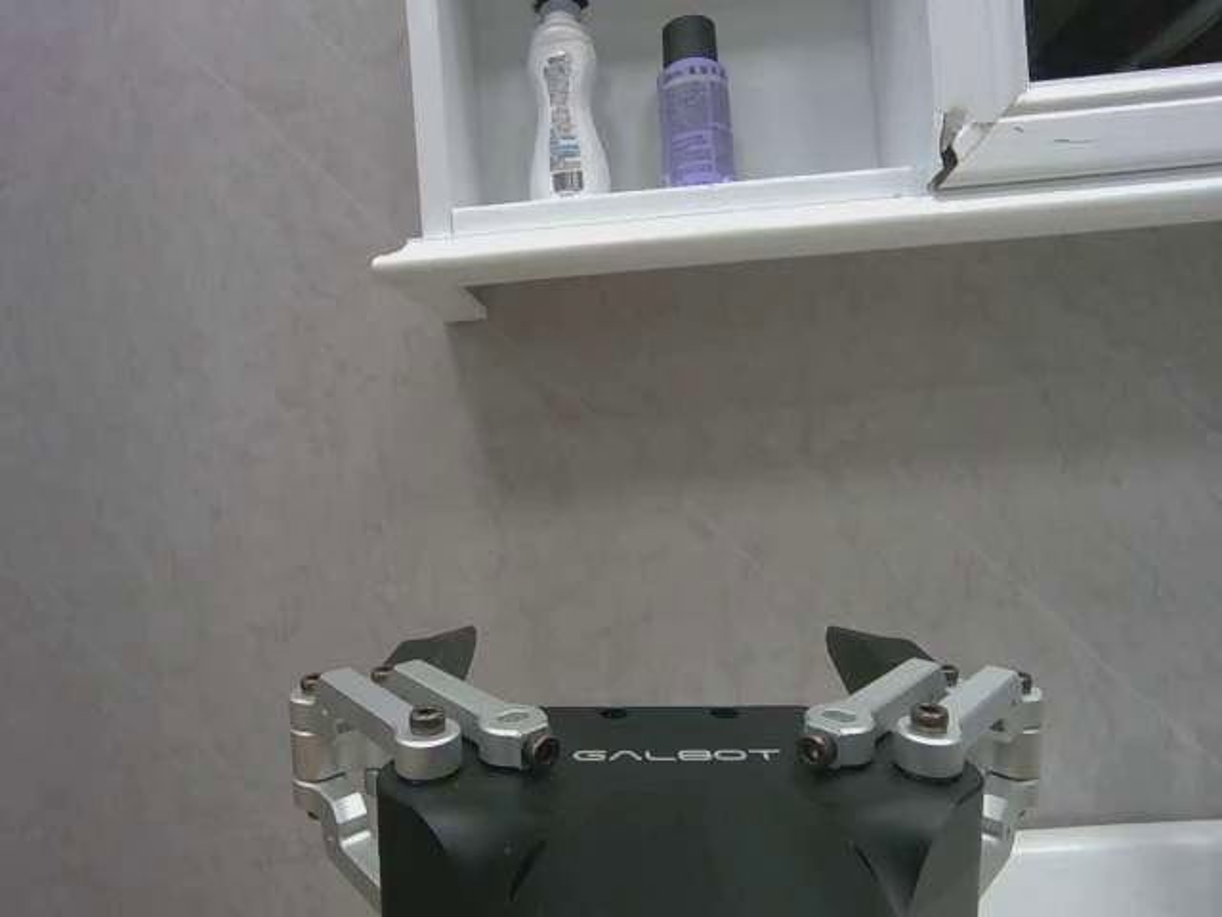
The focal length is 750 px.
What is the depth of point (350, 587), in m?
0.530
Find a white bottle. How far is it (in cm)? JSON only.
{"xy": [569, 157], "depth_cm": 45.0}
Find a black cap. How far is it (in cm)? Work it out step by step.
Pixel: (690, 37)
Edges: (664, 42), (715, 36)
Apparent size = √((715 - 664)² + (42 - 36)²) = 51 px
Real size ≈ 3.1 cm
Depth = focal length · real size / apparent size = 750 · 3.1 / 51 = 45.6 cm
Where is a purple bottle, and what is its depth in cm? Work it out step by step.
Pixel: (694, 85)
Edges: (660, 103), (727, 97)
Apparent size = √((727 - 660)² + (103 - 97)²) = 67 px
Real size ≈ 4.1 cm
Depth = focal length · real size / apparent size = 750 · 4.1 / 67 = 45.9 cm
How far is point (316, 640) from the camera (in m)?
0.532
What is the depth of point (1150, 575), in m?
0.492
